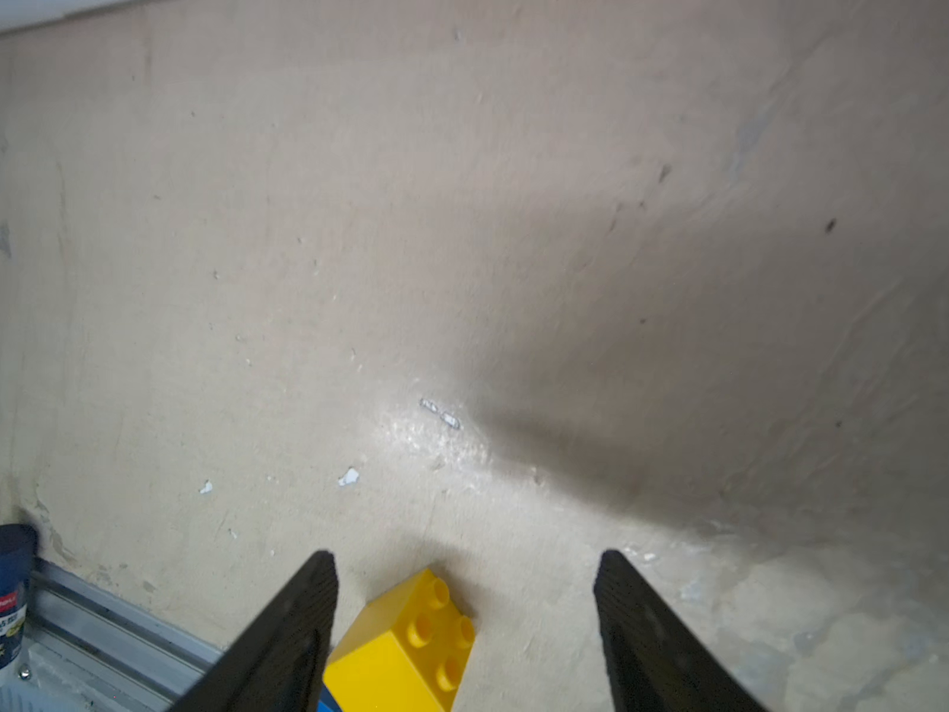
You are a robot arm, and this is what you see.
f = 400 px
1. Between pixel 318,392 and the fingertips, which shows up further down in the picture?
the fingertips
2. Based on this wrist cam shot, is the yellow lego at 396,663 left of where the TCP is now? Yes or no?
yes
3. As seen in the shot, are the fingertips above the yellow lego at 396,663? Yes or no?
yes
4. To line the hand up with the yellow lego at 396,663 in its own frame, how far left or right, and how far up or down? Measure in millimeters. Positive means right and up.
[-22, -58]
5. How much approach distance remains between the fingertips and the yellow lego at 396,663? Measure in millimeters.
13
